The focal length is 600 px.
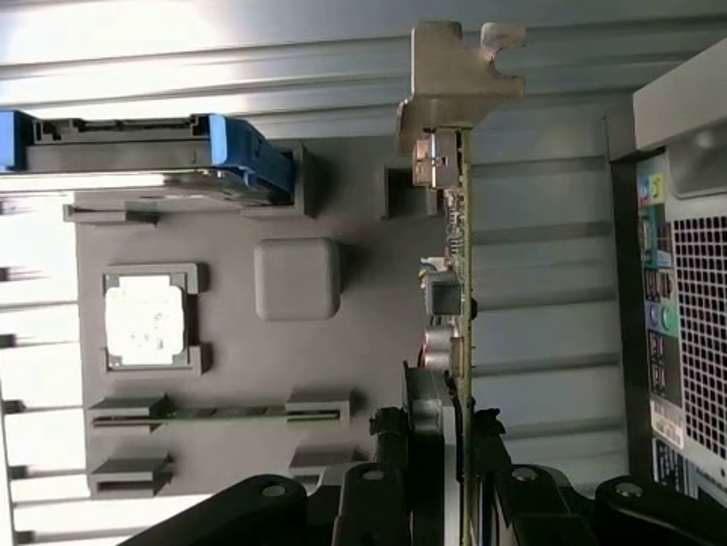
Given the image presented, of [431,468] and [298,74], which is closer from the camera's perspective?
[431,468]

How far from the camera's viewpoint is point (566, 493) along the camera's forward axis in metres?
0.11

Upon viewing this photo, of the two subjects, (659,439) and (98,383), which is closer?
(659,439)

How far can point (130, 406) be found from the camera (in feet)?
1.12

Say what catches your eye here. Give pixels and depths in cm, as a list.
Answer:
- silver bracket (454,71): 12.6 cm

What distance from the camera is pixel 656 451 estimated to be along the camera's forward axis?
337 mm

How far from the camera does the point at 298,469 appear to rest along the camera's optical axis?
340 millimetres

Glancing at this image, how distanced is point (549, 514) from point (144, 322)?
294mm

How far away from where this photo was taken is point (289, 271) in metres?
0.21

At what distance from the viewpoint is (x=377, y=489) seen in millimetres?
104

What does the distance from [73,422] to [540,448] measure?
0.931ft

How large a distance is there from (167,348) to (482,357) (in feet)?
0.60

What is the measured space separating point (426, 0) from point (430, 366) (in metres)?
0.27

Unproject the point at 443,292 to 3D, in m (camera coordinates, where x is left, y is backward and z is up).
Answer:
(-0.021, -0.158, -0.005)

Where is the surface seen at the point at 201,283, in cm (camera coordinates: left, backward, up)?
(9.3, -35.4, -0.6)

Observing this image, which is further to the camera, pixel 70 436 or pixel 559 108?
pixel 70 436

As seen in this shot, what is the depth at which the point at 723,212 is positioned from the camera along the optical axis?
0.806 feet

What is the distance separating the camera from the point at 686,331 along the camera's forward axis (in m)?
0.29
